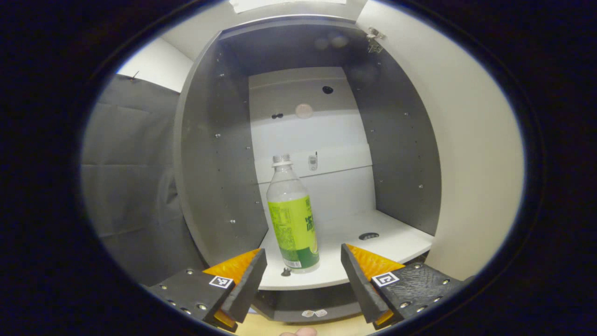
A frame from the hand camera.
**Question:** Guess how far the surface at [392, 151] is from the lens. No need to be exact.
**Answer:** 0.32 meters

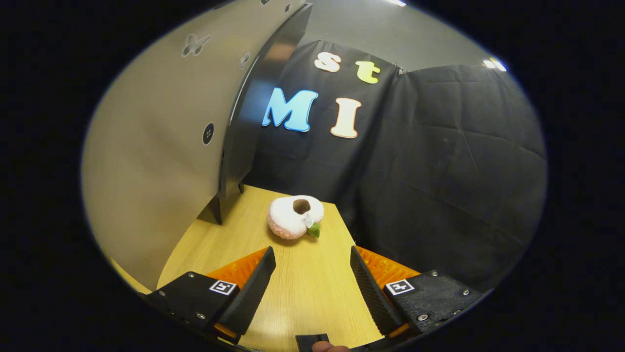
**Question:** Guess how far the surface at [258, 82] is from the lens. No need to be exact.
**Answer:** 0.31 meters

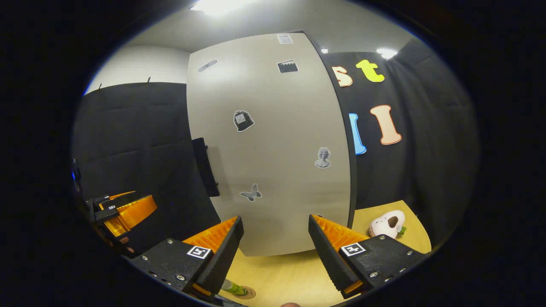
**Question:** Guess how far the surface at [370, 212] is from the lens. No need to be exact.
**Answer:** 0.54 meters

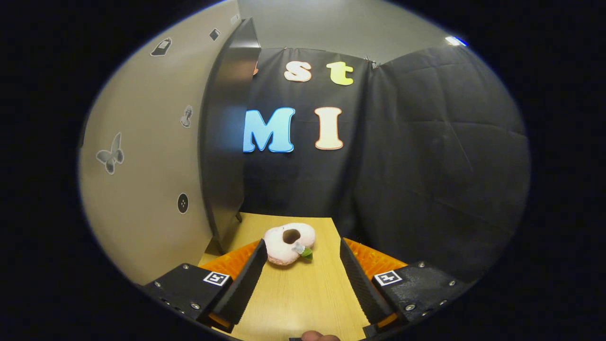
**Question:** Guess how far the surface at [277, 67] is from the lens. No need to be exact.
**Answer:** 0.81 meters

